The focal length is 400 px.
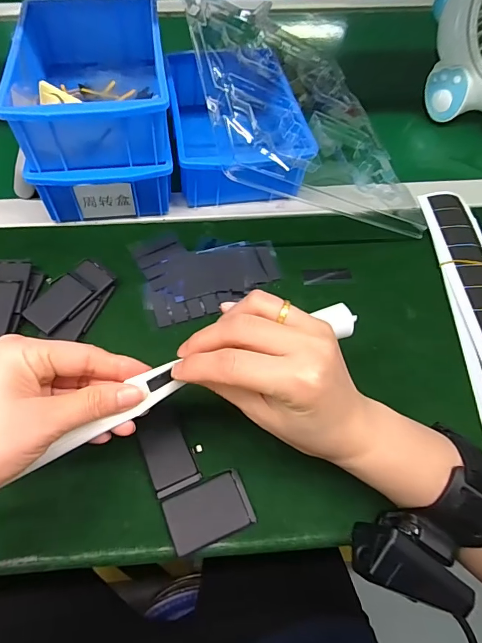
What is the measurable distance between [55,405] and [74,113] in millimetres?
235

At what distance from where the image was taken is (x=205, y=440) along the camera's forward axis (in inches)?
11.90

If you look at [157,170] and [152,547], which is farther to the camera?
[157,170]

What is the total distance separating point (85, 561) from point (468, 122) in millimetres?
662

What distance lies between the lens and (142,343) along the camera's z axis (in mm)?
336

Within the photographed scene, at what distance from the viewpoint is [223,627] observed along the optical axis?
1.551ft

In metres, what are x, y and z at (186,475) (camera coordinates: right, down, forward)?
(-0.040, 0.111, 0.288)

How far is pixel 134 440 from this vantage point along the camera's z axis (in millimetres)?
291

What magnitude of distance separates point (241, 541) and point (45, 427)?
160 mm

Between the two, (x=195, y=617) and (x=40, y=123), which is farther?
(x=195, y=617)

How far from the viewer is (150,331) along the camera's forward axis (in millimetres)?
344

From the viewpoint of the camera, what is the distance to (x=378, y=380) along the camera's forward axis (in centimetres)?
35.1

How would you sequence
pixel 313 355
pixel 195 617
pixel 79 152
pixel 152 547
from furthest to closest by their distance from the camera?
1. pixel 195 617
2. pixel 79 152
3. pixel 152 547
4. pixel 313 355

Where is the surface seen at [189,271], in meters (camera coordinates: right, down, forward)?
(-0.050, -0.049, 0.380)

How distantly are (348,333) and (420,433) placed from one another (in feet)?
0.246

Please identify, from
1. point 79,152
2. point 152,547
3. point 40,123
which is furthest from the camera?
point 79,152

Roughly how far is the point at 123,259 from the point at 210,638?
0.438 meters

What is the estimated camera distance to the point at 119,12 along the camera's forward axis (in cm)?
40.5

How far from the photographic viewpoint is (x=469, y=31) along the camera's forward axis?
1.541ft

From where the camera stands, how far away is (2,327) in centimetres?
31.8

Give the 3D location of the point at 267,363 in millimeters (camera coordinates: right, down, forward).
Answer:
(13, 22, 209)

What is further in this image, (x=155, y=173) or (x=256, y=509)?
(x=155, y=173)

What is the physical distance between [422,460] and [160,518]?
17.2cm
